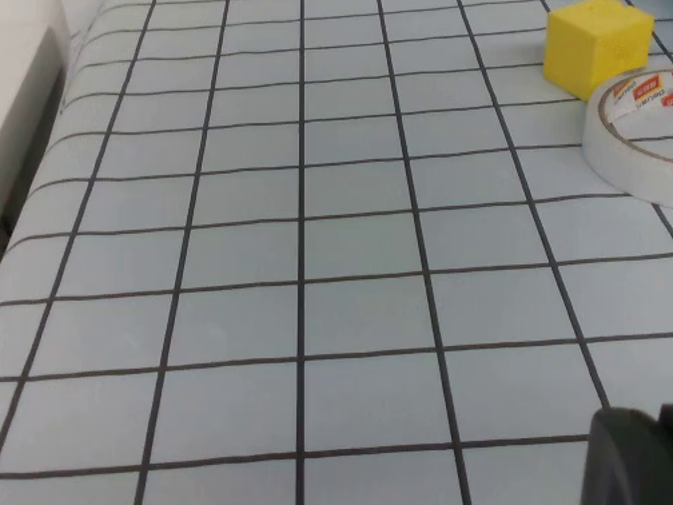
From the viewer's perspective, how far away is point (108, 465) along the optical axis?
0.849 ft

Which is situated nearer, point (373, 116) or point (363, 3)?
point (373, 116)

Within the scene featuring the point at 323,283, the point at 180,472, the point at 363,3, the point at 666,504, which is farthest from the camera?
the point at 363,3

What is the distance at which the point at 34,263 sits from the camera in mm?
342

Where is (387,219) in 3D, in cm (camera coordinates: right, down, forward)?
(2.2, -1.4, 34.9)

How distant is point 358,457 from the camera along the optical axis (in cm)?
25.4

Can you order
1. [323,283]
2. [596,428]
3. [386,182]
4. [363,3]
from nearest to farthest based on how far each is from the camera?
[596,428], [323,283], [386,182], [363,3]

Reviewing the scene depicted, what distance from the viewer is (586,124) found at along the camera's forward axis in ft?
1.23

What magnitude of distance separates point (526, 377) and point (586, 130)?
0.484ft

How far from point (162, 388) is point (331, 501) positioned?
76 mm

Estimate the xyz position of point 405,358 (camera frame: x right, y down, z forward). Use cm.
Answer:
(2.4, 3.7, 28.5)

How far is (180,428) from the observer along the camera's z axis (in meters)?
0.27

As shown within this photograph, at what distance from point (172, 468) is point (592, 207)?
0.20 meters

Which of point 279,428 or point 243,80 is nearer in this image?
point 279,428

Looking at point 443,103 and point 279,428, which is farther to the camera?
point 443,103

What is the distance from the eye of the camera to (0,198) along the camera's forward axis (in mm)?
492

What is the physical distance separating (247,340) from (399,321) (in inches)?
2.22

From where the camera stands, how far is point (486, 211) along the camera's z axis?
34.8cm

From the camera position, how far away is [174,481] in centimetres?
25.2

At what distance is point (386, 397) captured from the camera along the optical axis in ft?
0.89

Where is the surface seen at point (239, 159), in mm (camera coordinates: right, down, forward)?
(-47, -45, 394)

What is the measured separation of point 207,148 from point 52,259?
0.323 ft

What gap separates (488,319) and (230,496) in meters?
0.11
